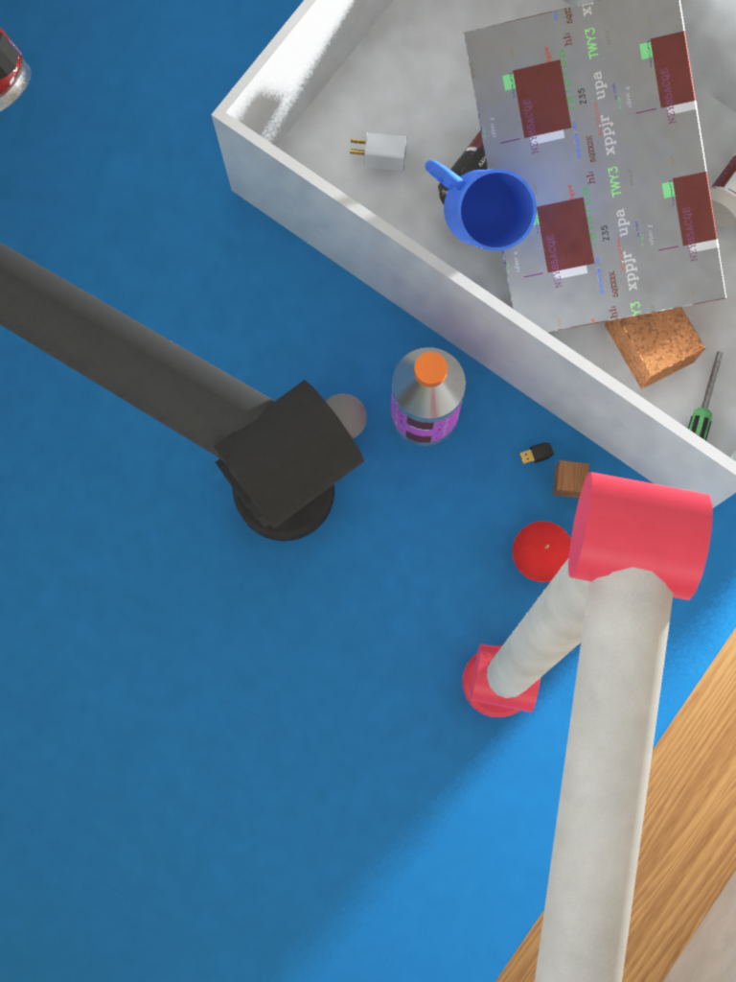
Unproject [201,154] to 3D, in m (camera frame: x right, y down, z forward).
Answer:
(-0.179, -0.362, 1.379)

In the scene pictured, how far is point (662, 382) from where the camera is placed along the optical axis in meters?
1.324

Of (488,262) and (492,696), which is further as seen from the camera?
(488,262)

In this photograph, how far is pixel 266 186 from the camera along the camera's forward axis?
1.283 metres

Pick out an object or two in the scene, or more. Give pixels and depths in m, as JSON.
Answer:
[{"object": "cube", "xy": [569, 479], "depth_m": 1.278}, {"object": "bottle", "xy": [426, 396], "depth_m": 1.184}]

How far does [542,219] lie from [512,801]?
56.4 cm

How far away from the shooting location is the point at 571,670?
4.174 feet

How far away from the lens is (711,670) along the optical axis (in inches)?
74.63

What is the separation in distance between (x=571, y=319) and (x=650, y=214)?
0.400 ft

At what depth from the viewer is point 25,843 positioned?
4.085ft

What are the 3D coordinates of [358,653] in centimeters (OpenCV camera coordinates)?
(-0.9, 16.2, 127.7)

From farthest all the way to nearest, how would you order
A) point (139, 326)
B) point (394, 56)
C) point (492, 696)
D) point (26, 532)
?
point (394, 56) → point (26, 532) → point (492, 696) → point (139, 326)

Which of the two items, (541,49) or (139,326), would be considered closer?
(139,326)

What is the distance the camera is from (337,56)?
1.367m

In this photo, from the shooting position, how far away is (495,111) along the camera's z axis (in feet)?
3.997

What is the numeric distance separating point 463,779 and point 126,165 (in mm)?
734

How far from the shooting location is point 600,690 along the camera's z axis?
1.952 ft

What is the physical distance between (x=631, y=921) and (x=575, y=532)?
1367 mm
